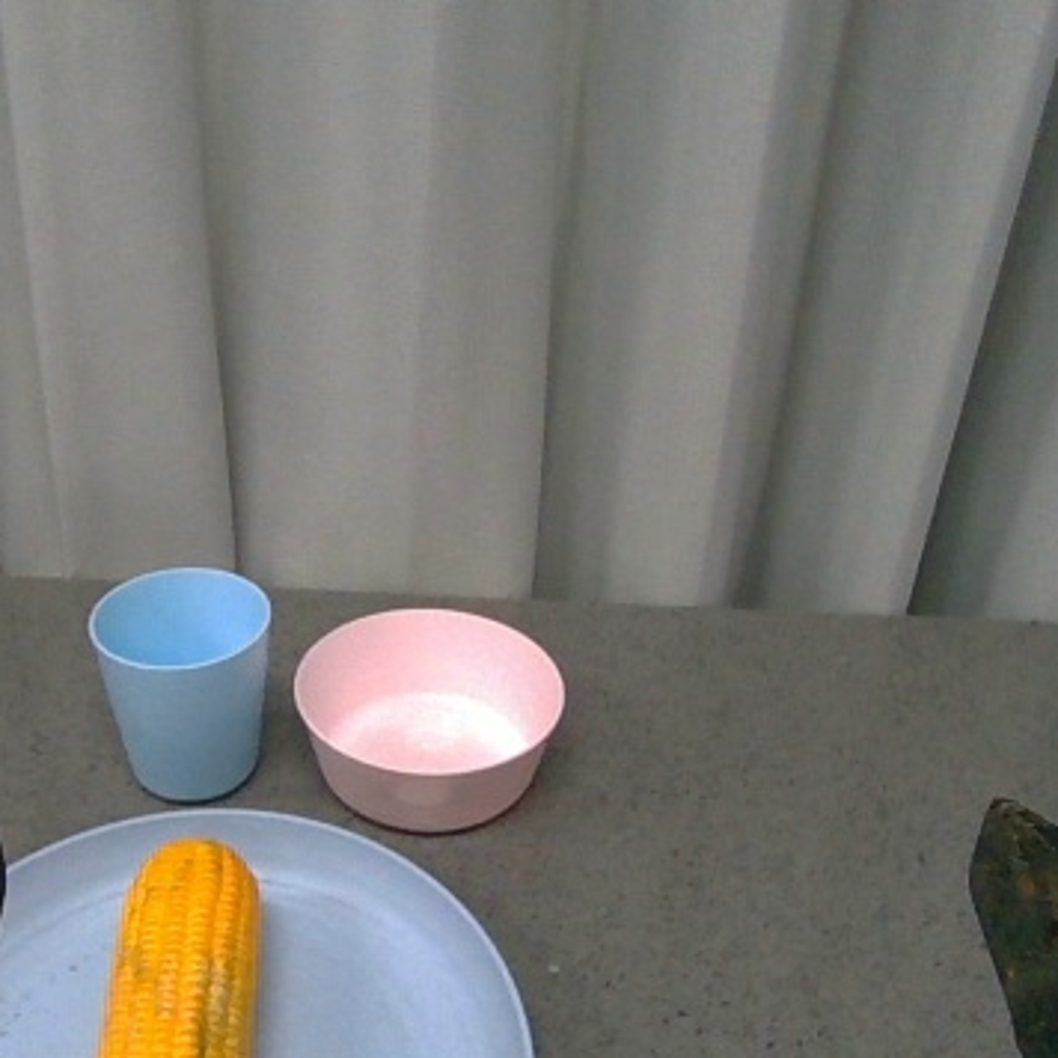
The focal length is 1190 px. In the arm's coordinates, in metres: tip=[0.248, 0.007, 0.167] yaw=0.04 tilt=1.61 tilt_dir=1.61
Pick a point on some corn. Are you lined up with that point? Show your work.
Corn: pixel (170, 1047)
Where the gripper would land if lowered straight down: below the picture
Gap right in the picture ~ -0.071 m
Gap up in the picture ~ 0.169 m
Picture right, in the arm's axes = (cos(yaw), sin(yaw)) = (cos(0.04), sin(0.04)) = (0.999, 0.040)
Picture up, in the arm's axes = (-sin(yaw), cos(yaw)) = (-0.040, 0.999)
Move = gap right * picture right + gap up * picture up = -0.071 * (0.999, 0.040) + 0.169 * (-0.040, 0.999) = (-0.078, 0.166) m
Goal = tip + move = (0.248, 0.007) + (-0.078, 0.166) = (0.170, 0.173) m
Length of the move = sqrt((-0.078)**2 + 0.166**2) = 0.183 m
Lined up (within 0.02 m)? 0.183 >= 0.02, so no
